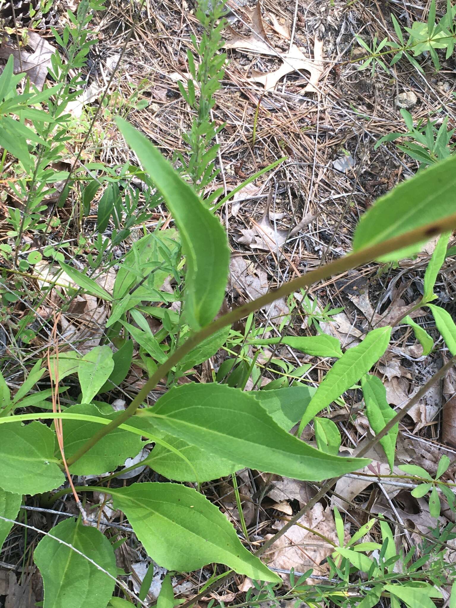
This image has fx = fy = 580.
Input: What depth does the camera see the dry oak leaf located at 305,543 at? I need it in centimetres. No need to be exact. Answer in JSON.
Output: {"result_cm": 47}
Input: What's the depth of the broad green leaf located at 242,433 in this frame? I need it in centimetres. No need to be exact. Answer in JSON.
Output: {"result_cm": 27}
Input: How much is the width of the dry brown leaf located at 270,232? I need it in centimetres. No need to be exact. Answer in JSON.
Output: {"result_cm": 6}
Input: check: width of the dry oak leaf located at 305,543 < 4.5 centimetres? Answer in JSON.
Output: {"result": false}
Input: What distance is the dry brown leaf located at 270,232 from the camera at? I need it in centimetres. No need to be exact. Answer in JSON.
Output: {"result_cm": 60}
